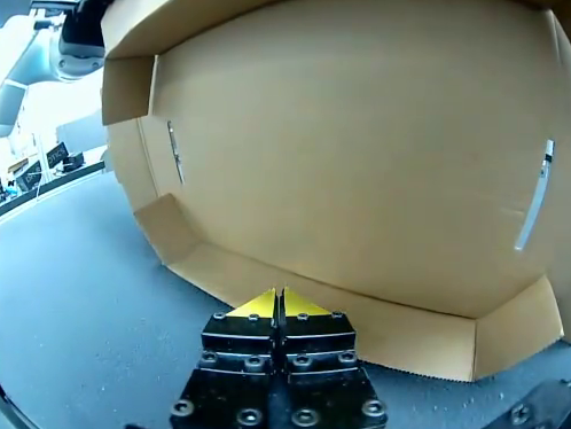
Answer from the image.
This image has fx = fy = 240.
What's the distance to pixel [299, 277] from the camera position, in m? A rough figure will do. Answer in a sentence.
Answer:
Pixel [299, 277] sits 0.13 m from the camera.
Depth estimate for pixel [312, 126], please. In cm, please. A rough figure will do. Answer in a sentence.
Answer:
Pixel [312, 126] has a depth from the camera of 9 cm.
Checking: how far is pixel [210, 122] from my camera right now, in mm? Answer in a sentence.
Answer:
From the lens, pixel [210, 122] is about 120 mm away.
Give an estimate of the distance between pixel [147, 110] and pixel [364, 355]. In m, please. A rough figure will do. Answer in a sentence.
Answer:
The direct distance between pixel [147, 110] and pixel [364, 355] works out to 0.20 m.
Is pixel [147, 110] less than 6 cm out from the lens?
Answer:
No.
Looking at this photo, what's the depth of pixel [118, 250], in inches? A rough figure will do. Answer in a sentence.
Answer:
Pixel [118, 250] has a depth from the camera of 7 in.
